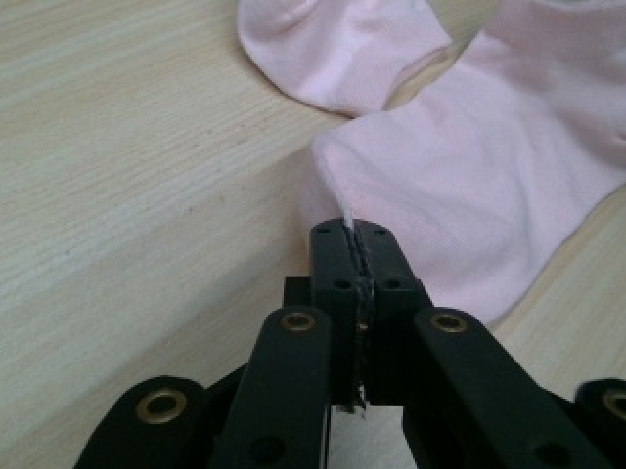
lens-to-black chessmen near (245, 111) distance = Not in frame.
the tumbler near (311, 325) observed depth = Not in the image.
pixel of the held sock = (501, 147)
